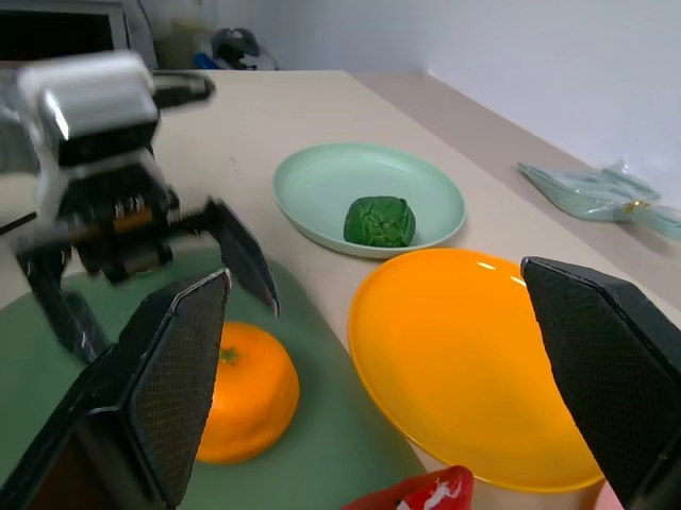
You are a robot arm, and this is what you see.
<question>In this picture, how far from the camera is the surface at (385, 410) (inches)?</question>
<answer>9.6</answer>
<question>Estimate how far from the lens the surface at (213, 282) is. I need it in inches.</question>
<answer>3.5</answer>
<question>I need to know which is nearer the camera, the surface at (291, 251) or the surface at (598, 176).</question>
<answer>surface at (291, 251)</answer>
